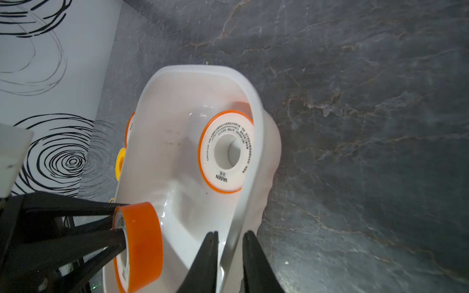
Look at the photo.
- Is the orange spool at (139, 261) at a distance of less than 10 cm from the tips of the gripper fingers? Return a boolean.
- true
